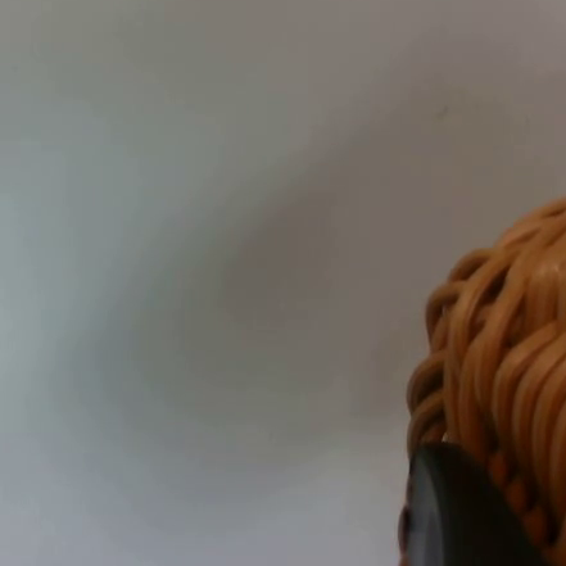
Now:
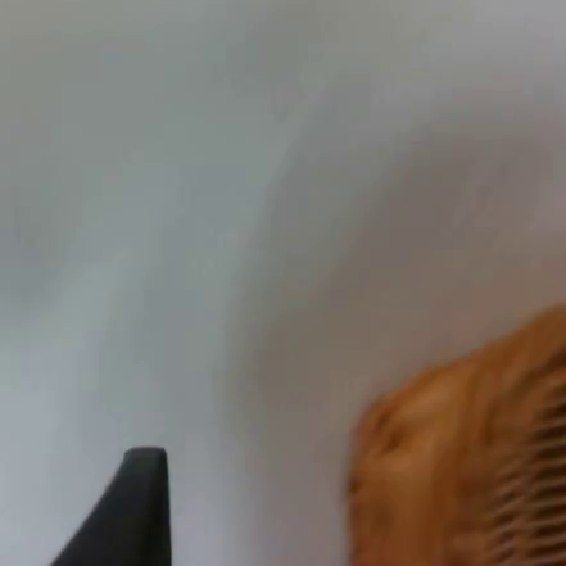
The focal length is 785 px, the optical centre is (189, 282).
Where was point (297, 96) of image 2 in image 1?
[445, 118]
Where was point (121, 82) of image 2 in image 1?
[339, 70]
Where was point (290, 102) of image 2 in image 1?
[440, 120]
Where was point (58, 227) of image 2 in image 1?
[257, 169]
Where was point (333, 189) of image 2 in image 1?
[442, 196]
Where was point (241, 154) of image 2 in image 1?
[395, 150]
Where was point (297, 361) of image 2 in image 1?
[374, 321]
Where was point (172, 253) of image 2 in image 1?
[323, 212]
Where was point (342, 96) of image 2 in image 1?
[473, 127]
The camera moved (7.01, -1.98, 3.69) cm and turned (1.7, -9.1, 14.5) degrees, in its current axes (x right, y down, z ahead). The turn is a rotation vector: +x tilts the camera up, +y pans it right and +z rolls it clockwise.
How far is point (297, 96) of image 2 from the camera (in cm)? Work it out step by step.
In image 1: (445, 118)
Lens distortion: small
Corrected for the turn = (445, 118) rotated by (-1.7, 9.1, -14.5) degrees = (537, 54)
Parallax in x = 537 - 297 = 240 px
Pixels from centre = 537 - 189 = 348 px
Depth = (focal length * move right - pixels from centre * move ahead) / parallax = (785 * 7.01 - 348 * 3.69) / 240 = (5502.85 - 1284.12) / 240 = 4218.73 / 240 = 17.6 cm
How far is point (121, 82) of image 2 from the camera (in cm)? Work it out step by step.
In image 1: (339, 70)
Lens distortion: small
Corrected for the turn = (339, 70) rotated by (-1.7, 9.1, -14.5) degrees = (412, 39)
Parallax in x = 412 - 121 = 291 px
Pixels from centre = 412 - 189 = 223 px
Depth = (focal length * move right - pixels from centre * move ahead) / parallax = (785 * 7.01 - 223 * 3.69) / 291 = (5502.85 - 822.87) / 291 = 4679.98 / 291 = 16.1 cm
